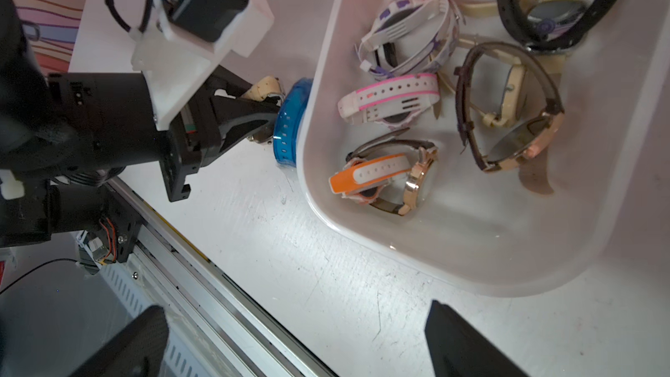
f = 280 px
If a curtain were drawn across the photo starting from the right edge, would the white storage box at pixel (507, 241) be hidden before the centre is?
[1] yes
[2] no
Answer:
1
Would a gripper entering from the left border of the photo reach the white storage box at pixel (507, 241) sooner than one entering from the right border?
[1] yes
[2] no
Answer:
2
From the camera's perspective, should a hand pushing the watch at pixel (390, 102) sideways away from the gripper start on its left or right side?
[1] left
[2] right
Answer:
1
